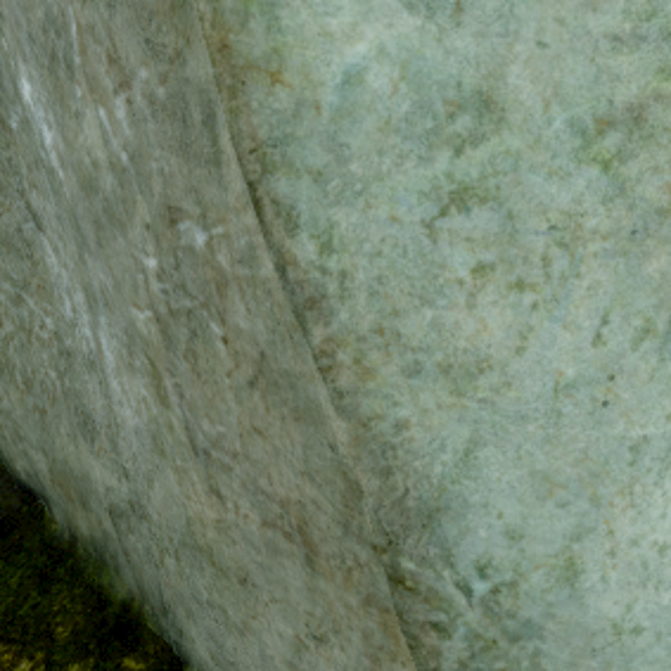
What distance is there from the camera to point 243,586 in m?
1.95

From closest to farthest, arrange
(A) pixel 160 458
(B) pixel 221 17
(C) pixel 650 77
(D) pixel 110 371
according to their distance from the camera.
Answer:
(C) pixel 650 77
(B) pixel 221 17
(A) pixel 160 458
(D) pixel 110 371

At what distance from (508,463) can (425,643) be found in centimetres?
40

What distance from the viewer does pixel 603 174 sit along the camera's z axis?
128 cm

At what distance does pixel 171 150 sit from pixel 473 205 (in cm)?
58

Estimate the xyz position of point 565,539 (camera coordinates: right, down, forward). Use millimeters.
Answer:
(418, 371, 1299)

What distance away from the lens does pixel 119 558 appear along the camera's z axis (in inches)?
114

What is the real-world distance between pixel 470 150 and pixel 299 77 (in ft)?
0.97

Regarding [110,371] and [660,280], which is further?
[110,371]

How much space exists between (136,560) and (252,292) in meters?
1.68

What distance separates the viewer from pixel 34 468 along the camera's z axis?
3.23m

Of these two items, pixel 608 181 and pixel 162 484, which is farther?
pixel 162 484

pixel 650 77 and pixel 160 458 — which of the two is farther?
pixel 160 458

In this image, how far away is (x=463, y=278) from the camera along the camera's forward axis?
131 cm

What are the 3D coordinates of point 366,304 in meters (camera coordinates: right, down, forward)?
(0.06, -0.05, 1.34)

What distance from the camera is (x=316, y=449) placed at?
1451mm

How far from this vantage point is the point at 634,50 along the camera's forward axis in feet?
4.16

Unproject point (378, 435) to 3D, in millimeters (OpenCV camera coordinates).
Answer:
(79, 180, 1347)

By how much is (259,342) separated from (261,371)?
6 centimetres

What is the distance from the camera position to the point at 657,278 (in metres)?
1.28

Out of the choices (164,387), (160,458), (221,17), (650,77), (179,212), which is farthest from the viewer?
(160,458)

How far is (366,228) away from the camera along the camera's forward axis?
1.33 metres

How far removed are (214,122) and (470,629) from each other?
3.28ft
